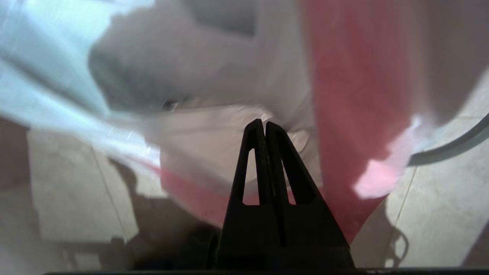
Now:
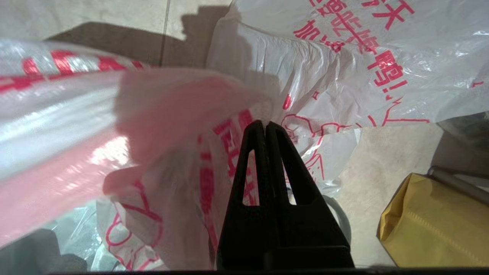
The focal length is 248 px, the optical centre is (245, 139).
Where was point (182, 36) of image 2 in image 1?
out of view
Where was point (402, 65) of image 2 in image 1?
out of view
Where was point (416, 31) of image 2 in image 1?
out of view
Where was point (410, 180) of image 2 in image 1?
out of view
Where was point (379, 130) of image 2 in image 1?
out of view
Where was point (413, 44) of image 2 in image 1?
out of view
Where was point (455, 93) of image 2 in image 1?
out of view
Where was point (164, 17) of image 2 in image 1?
out of view
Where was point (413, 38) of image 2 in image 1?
out of view
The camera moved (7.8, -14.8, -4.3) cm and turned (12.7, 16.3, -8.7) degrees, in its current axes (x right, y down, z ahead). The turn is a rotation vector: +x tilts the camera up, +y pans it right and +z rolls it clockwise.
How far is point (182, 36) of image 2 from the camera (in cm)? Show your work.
Match in image 1: out of view, so can't triangulate
Depth by eye ≈ 34.8 cm
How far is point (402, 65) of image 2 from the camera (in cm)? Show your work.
Match in image 1: out of view, so can't triangulate
Depth by eye ≈ 17.2 cm
